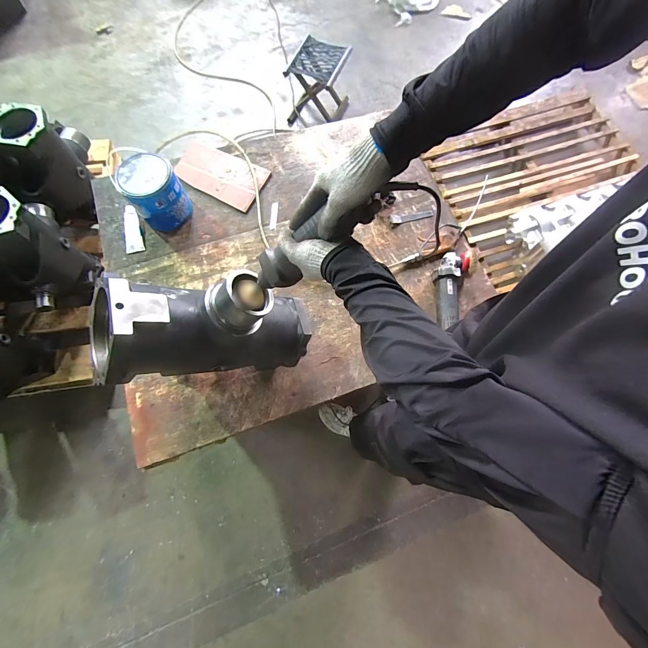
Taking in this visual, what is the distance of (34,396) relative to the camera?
47.65 inches

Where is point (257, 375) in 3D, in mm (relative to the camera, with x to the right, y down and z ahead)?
(-178, 139, 848)

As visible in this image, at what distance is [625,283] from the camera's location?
0.217m

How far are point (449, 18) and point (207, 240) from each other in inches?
88.04

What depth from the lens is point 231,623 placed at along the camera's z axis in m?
1.013

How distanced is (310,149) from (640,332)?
112.5 centimetres

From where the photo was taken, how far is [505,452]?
0.693 feet

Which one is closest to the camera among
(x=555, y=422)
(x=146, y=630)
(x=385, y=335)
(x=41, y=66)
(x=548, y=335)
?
(x=555, y=422)

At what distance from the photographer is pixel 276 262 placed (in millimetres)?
499

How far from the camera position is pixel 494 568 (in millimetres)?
1086

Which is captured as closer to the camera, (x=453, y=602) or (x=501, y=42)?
(x=501, y=42)

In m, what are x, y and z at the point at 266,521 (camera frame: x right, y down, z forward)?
(-0.207, 0.711, 1.142)

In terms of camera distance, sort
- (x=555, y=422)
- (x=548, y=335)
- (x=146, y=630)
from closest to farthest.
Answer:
(x=555, y=422)
(x=548, y=335)
(x=146, y=630)

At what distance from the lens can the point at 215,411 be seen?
811 mm

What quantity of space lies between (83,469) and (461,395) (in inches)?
55.71

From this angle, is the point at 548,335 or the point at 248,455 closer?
the point at 548,335

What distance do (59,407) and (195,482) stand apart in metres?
0.607

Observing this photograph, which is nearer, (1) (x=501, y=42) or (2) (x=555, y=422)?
(2) (x=555, y=422)

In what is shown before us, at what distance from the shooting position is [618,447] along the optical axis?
0.505ft

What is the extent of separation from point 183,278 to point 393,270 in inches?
24.57

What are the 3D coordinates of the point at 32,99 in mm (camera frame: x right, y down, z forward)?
(-1652, -1273, 1796)

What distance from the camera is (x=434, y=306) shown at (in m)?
0.921

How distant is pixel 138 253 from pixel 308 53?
52.50 inches
